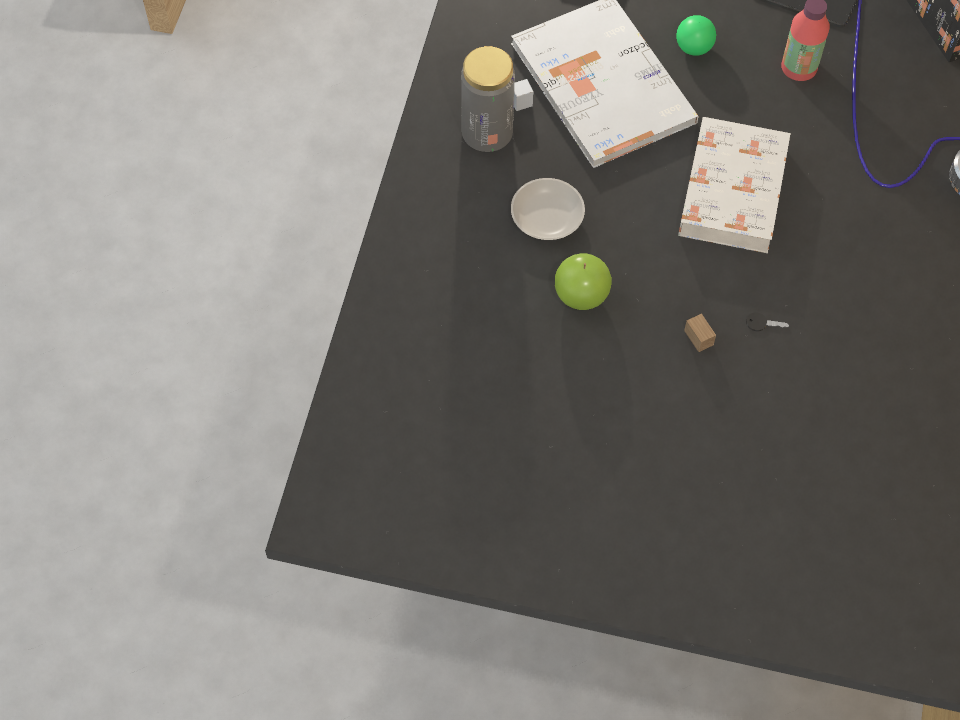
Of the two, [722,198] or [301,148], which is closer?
[722,198]

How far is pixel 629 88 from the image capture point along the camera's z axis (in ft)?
7.757

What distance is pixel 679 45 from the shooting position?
2.397 meters

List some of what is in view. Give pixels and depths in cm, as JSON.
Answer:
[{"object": "bottle", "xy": [806, 41], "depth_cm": 231.9}, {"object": "book", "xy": [603, 81], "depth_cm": 237.0}]

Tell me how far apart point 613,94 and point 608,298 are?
32.4 centimetres

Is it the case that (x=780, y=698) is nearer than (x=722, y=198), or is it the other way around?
(x=722, y=198)

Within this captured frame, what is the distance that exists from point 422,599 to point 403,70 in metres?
1.106

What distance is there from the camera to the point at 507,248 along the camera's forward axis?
7.409 feet

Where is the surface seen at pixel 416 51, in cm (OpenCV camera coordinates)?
(-12.7, -61.5, 333.1)

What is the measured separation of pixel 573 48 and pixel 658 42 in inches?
5.08

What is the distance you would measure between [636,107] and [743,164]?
0.178 meters

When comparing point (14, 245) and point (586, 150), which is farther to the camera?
point (14, 245)

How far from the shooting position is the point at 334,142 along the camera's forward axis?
322.5 centimetres

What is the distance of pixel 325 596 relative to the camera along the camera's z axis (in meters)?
2.786

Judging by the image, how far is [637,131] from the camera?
91.70 inches

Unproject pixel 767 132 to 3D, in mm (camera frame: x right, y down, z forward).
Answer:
(397, -315, 2309)

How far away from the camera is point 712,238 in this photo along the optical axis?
2.259 metres

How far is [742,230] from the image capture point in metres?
2.233
